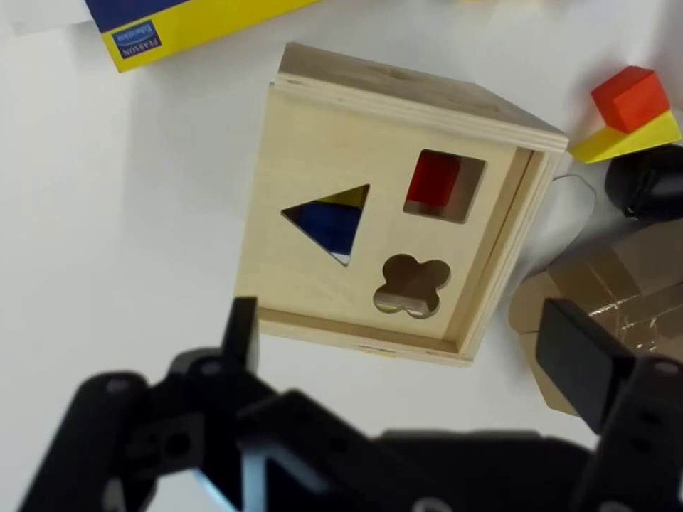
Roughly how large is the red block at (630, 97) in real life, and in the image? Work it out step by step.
True size: about 3.9 cm
Opposite edges: (616, 75), (646, 123)
Size in the image = sqrt((646 - 616)^2 + (123 - 75)^2) = 57 px
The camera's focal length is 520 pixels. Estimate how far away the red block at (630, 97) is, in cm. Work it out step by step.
Depth = focal length * true size / size in the image = 520 * 3.9 / 57 = 35.6 cm
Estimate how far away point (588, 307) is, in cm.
39.0
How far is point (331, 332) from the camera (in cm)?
30.0
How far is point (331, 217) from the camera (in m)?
0.293
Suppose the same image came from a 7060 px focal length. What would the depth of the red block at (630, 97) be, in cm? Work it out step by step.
Depth = focal length * true size / size in the image = 7060 * 3.9 / 57 = 483.1 cm
